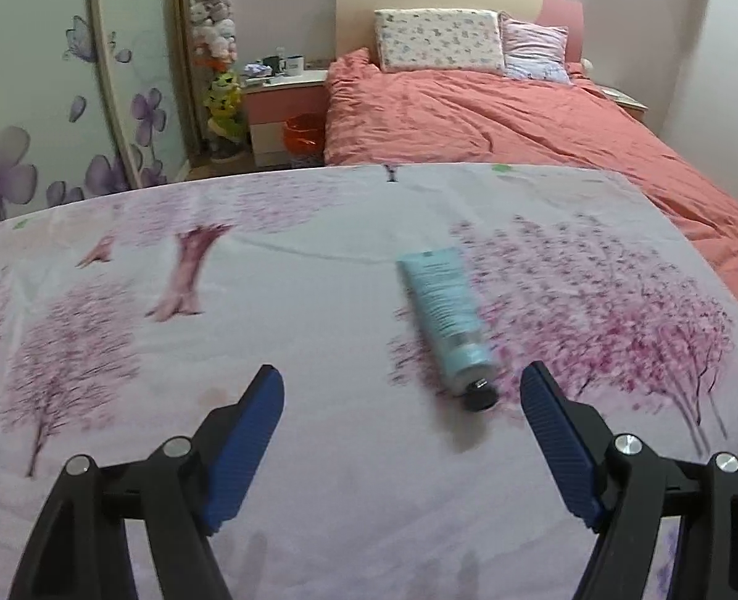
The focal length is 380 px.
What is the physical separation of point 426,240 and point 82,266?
0.899 feet

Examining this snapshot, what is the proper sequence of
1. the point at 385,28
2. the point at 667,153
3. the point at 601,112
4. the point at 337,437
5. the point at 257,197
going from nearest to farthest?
1. the point at 337,437
2. the point at 257,197
3. the point at 667,153
4. the point at 601,112
5. the point at 385,28

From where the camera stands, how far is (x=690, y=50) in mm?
1560

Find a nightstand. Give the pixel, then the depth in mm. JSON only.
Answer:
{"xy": [282, 107], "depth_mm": 1636}

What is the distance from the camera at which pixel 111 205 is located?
0.307 metres

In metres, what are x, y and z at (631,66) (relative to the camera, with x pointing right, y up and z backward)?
(1.786, 1.603, -1.781)

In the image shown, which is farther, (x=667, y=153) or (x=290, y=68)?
(x=290, y=68)

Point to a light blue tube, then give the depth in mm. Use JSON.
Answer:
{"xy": [449, 318], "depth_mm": 185}

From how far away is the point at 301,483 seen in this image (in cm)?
14.5

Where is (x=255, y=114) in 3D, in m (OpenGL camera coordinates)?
(-0.579, 0.900, -1.660)

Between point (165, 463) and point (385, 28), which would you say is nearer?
point (165, 463)

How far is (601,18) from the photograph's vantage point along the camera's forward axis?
1.558m

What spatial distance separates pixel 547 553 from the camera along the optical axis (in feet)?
0.383

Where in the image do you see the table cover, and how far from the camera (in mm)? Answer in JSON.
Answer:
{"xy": [282, 305], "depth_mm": 216}

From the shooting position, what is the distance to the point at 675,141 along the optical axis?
2025 mm

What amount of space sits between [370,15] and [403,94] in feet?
2.372

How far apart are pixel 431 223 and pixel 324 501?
0.202m

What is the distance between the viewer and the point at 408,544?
0.126 meters

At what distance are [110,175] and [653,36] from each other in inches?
129.53

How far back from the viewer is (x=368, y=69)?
1477mm
